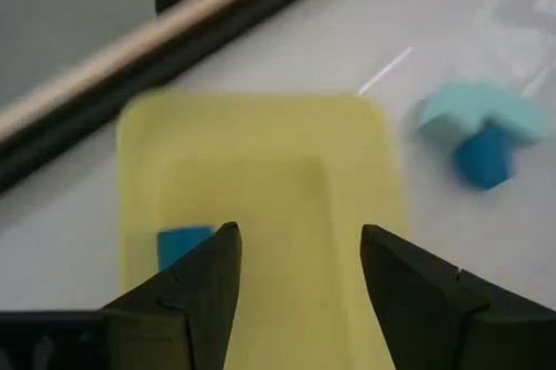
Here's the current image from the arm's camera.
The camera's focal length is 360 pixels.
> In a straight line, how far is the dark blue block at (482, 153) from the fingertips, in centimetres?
That's about 18.9 centimetres.
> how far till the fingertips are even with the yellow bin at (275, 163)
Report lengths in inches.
Roughly 4.9 inches.
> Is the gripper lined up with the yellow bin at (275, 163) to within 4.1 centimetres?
Yes
